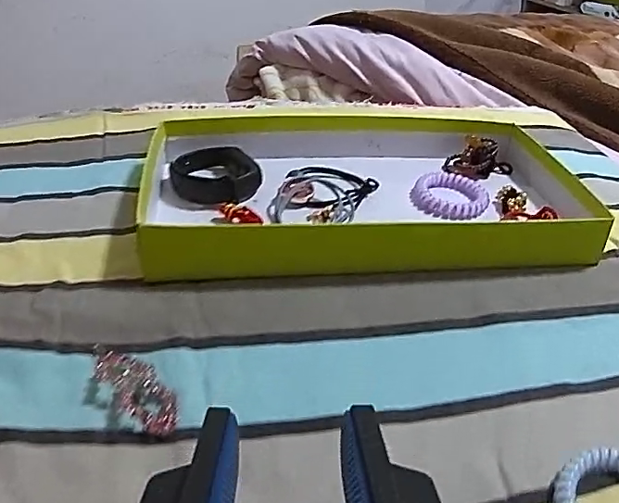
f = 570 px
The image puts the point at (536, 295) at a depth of 301 mm.
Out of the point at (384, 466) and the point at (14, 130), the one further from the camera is the point at (14, 130).
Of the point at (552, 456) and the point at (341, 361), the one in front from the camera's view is the point at (552, 456).
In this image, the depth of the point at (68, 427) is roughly 208 mm.
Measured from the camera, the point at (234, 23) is 1442 mm away.
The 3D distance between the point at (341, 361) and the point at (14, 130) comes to 382 mm.
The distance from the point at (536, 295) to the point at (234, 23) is 1348 mm.
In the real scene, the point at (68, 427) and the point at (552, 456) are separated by 200 mm, point to point.
